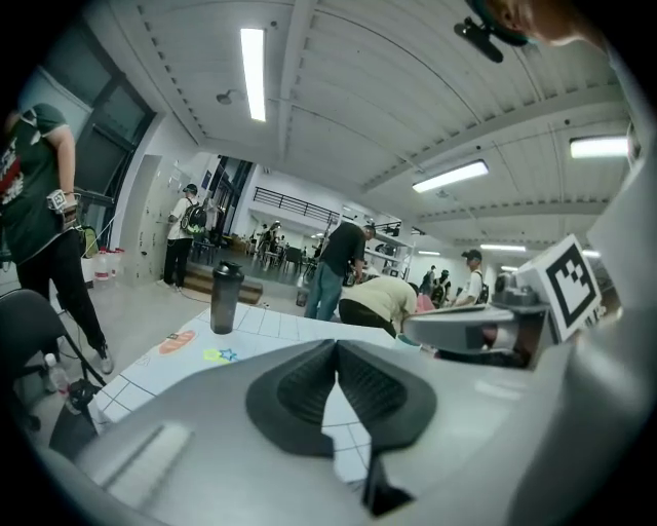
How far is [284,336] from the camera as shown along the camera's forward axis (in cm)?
48.9

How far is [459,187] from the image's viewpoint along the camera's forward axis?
7.095 ft

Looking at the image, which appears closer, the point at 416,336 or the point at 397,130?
the point at 416,336

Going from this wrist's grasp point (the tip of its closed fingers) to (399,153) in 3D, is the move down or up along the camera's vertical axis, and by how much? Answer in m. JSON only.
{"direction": "up", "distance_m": 1.630}

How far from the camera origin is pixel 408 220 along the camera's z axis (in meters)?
3.903

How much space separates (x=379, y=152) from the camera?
6.855ft

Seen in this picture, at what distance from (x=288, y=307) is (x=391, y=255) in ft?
7.858

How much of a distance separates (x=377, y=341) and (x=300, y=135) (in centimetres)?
288.0

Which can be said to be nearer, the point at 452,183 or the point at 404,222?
the point at 452,183

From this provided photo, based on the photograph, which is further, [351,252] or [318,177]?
[318,177]

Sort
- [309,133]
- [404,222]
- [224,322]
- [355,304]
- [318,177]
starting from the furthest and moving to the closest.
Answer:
1. [404,222]
2. [318,177]
3. [309,133]
4. [355,304]
5. [224,322]

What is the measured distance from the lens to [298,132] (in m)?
1.981

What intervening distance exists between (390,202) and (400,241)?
46.03 inches

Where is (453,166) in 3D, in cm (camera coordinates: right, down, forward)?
(171.0, -135.6, 166.5)

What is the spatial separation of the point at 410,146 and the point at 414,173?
638mm

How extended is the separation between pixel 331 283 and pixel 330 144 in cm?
220.6

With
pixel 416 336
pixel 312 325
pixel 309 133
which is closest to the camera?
pixel 416 336

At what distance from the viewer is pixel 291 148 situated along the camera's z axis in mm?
2450

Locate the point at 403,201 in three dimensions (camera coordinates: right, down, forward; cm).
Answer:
(172.9, -146.8, 343.7)

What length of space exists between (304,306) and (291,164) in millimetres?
2872

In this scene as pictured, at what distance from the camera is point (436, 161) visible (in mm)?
1715

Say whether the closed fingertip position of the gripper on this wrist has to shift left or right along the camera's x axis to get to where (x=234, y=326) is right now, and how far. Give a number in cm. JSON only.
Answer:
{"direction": "left", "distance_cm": 33.5}

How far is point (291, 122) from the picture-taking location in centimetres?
178.4

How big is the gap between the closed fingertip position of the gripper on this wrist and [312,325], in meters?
0.572

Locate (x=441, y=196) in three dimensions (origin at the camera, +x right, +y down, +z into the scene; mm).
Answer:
(1748, -1051, 2077)

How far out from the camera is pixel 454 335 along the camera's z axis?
102 mm

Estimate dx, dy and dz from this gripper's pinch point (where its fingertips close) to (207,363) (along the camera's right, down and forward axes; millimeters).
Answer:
(-292, 177, 149)
